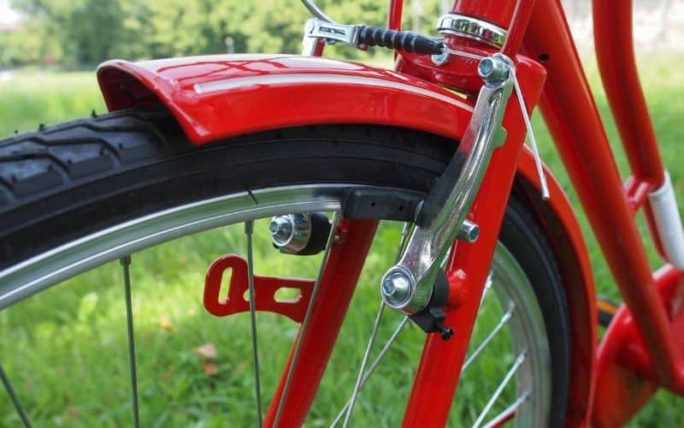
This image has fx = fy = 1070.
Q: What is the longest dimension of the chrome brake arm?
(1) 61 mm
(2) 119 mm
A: (2) 119 mm
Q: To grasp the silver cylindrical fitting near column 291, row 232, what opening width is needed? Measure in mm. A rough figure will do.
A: 20 mm
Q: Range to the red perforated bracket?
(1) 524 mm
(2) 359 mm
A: (1) 524 mm
